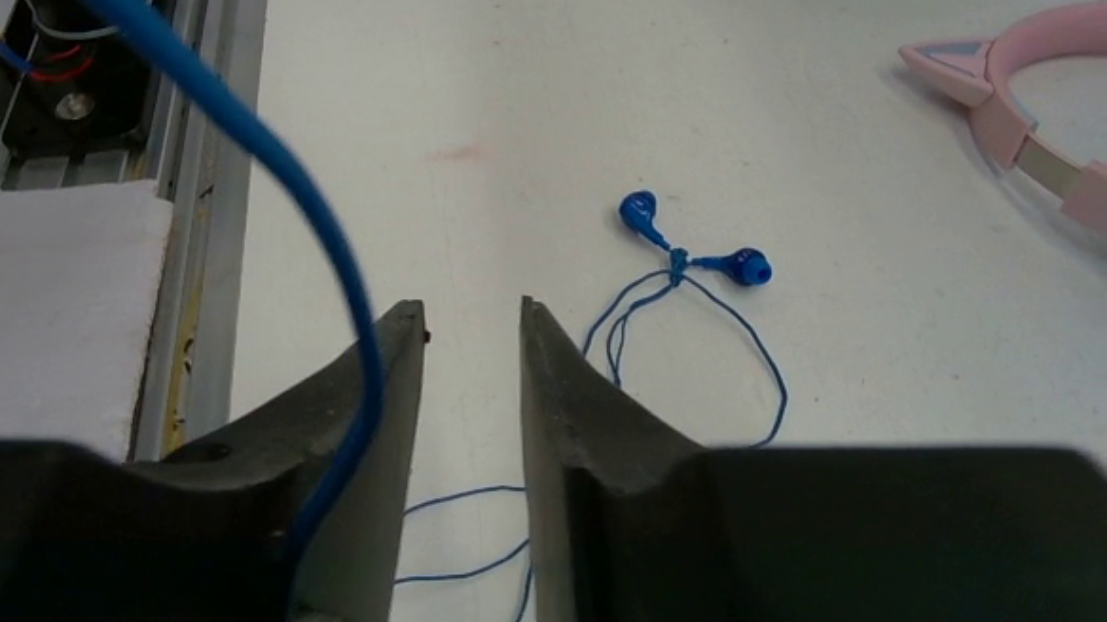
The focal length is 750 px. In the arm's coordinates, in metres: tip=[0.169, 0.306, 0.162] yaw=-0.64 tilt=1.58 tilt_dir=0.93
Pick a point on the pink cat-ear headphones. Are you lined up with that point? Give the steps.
Pink cat-ear headphones: pixel (969, 69)
Spot straight below the gripper: (477, 544)
Error right in the picture ~ 0.245 m
Error up in the picture ~ 0.224 m
Picture right, in the arm's axes = (cos(yaw), sin(yaw)) = (cos(-0.64), sin(-0.64)) = (0.802, -0.597)
Picture up, in the arm's axes = (-sin(yaw), cos(yaw)) = (0.597, 0.802)
Move = error right * picture right + error up * picture up = 0.245 * (0.802, -0.597) + 0.224 * (0.597, 0.802) = (0.330, 0.033) m
Target = tip + move = (0.169, 0.306) + (0.330, 0.033) = (0.499, 0.339) m
Length of the move = sqrt(0.330**2 + 0.033**2) = 0.332 m
Lined up (within 0.02 m)? 0.332 >= 0.02, so no
